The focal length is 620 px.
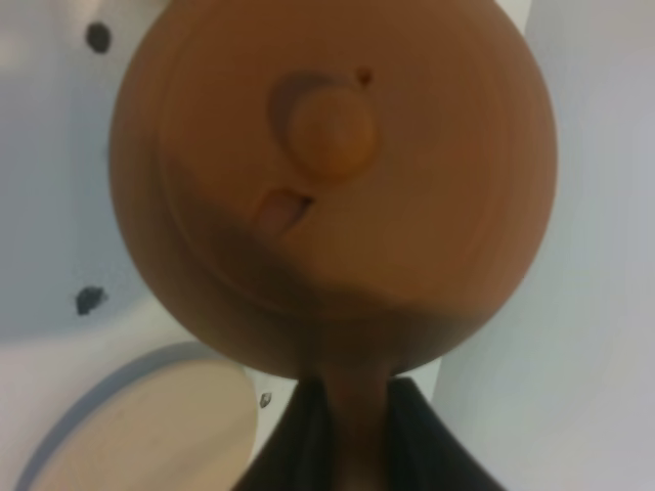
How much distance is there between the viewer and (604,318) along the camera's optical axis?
380 mm

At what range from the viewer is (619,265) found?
369 millimetres

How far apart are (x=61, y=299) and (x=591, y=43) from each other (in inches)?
12.35

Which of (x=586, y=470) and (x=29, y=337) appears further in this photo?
(x=586, y=470)

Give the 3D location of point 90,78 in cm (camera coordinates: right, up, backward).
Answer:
(-6.3, 4.5, -16.6)

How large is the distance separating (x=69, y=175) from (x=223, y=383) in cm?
11.1

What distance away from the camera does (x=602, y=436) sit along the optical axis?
395mm

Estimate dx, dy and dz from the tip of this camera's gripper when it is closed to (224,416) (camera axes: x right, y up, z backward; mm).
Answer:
(-46, -40, -138)

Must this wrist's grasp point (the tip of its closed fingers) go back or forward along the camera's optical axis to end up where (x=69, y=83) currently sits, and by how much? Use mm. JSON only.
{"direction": "forward", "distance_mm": 42}

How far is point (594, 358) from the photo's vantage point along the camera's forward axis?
39.0cm

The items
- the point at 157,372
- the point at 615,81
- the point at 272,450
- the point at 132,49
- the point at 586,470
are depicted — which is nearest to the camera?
the point at 272,450

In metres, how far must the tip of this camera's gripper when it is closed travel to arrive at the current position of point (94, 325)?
0.110

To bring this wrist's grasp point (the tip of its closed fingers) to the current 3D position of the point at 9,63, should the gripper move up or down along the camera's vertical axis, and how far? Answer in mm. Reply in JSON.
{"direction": "up", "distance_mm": 73}

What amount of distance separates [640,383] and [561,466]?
0.291ft

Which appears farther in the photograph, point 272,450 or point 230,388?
point 230,388

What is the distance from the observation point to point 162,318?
0.221 meters

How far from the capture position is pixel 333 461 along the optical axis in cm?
10.1

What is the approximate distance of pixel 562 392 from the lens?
1.349 ft

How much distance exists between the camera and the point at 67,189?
173 mm

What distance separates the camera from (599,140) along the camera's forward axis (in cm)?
36.5

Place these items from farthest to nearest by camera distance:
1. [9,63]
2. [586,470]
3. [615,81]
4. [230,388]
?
[586,470]
[615,81]
[230,388]
[9,63]

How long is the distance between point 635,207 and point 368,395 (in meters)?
0.309

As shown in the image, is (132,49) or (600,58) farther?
(600,58)

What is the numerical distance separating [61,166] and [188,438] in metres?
0.124

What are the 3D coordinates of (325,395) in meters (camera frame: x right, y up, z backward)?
(-0.001, -0.025, -0.106)

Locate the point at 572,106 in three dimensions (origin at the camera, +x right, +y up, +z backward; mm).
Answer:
(143, 83, -371)

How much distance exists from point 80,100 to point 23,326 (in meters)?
0.066
